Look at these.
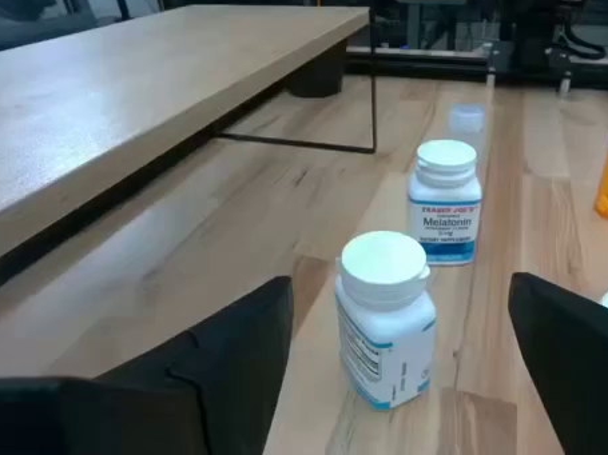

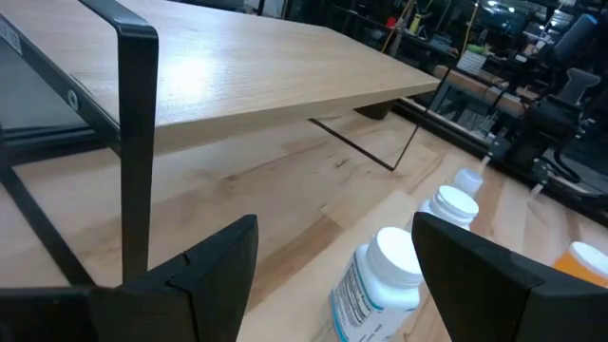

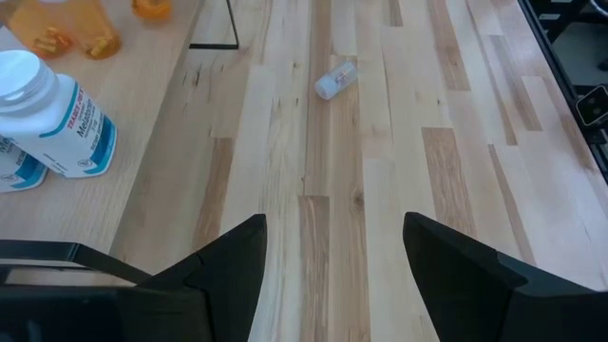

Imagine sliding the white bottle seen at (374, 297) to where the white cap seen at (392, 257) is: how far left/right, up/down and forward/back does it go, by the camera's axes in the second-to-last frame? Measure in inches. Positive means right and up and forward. [0, 1, 0]
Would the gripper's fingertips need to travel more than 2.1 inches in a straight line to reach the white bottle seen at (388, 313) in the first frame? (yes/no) yes
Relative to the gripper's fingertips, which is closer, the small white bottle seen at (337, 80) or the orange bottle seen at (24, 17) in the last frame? orange bottle
